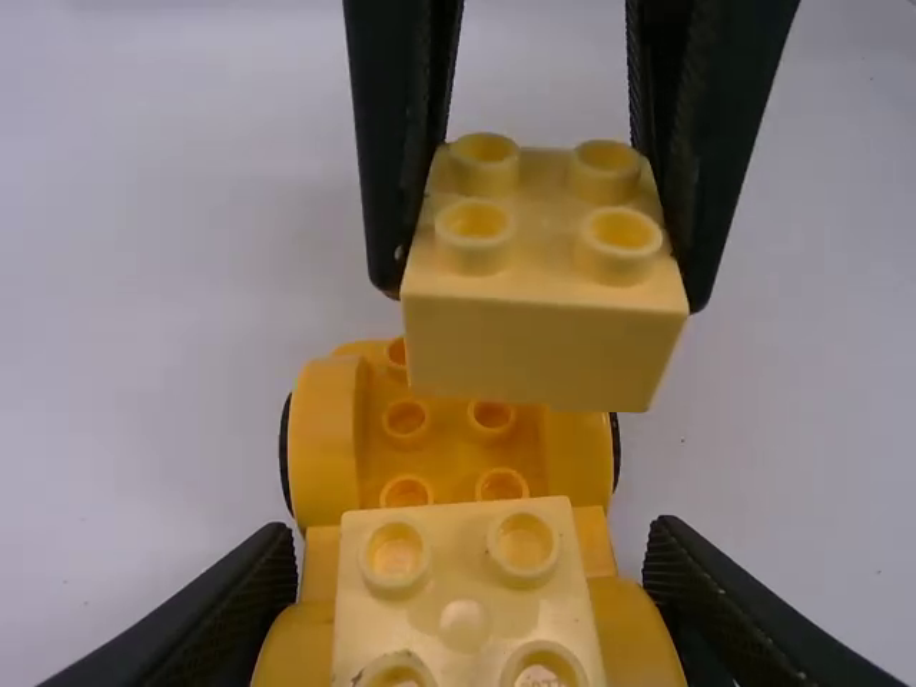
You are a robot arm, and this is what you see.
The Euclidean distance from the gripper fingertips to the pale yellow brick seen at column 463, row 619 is 0.026 meters.
